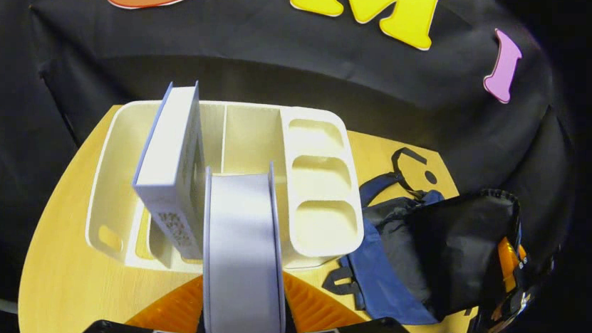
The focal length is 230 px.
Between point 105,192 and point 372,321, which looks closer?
point 372,321

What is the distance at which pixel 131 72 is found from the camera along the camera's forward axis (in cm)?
40.6

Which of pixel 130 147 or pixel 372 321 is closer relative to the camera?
pixel 372 321

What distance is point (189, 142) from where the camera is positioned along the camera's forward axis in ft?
0.653

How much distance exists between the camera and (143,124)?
0.279m

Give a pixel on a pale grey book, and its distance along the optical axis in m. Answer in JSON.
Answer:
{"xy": [244, 242], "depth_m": 0.116}

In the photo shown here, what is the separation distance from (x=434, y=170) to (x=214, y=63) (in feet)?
2.474

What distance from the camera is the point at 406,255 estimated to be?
1.342 ft

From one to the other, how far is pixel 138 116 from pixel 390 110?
0.590m

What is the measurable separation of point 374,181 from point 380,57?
338 millimetres

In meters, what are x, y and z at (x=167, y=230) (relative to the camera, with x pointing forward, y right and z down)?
(0.185, -0.124, 0.072)

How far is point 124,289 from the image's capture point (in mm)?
218

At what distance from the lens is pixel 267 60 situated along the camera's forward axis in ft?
1.494

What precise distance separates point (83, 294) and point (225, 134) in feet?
1.299

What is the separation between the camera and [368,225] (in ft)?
1.323

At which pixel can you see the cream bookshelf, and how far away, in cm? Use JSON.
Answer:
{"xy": [323, 207], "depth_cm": 28.4}

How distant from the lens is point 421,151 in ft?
2.356

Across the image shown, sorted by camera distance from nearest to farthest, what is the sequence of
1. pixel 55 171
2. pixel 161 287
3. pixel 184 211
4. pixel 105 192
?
pixel 184 211
pixel 105 192
pixel 161 287
pixel 55 171

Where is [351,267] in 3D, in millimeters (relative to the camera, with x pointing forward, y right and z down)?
(355, 108, 197)
